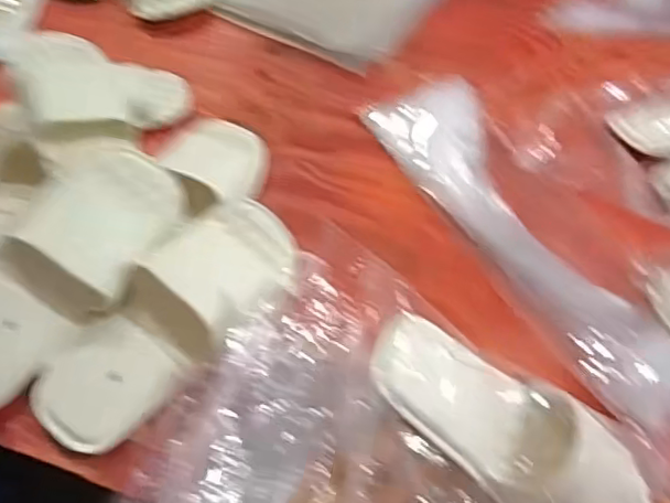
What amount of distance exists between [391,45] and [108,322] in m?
0.484

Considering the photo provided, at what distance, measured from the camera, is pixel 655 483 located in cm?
53.9

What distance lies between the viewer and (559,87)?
815mm

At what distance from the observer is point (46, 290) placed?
57.4cm

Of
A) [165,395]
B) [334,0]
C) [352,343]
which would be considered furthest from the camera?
[334,0]

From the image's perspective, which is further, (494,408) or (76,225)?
(76,225)

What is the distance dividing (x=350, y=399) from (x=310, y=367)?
39mm

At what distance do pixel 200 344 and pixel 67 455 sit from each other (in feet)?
0.467

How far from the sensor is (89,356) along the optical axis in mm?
579

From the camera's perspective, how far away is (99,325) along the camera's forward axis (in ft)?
1.922

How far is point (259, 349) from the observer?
48.3 centimetres

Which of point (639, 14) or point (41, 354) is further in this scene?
point (639, 14)

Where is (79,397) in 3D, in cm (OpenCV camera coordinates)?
(-22.1, 12.6, 56.6)

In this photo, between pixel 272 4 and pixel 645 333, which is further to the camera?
pixel 272 4

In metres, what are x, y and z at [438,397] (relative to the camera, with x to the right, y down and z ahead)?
(0.079, 0.112, 0.502)

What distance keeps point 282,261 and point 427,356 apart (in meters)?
0.188

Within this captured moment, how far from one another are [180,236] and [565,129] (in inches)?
17.43

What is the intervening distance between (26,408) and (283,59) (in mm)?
496

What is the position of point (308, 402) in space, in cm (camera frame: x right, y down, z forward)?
(-2.0, 11.1, 48.6)

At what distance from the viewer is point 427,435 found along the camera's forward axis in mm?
496

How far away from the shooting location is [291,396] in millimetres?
483

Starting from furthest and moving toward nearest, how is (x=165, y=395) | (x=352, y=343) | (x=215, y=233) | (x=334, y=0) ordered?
1. (x=334, y=0)
2. (x=215, y=233)
3. (x=165, y=395)
4. (x=352, y=343)

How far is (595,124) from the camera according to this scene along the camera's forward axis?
29.12 inches
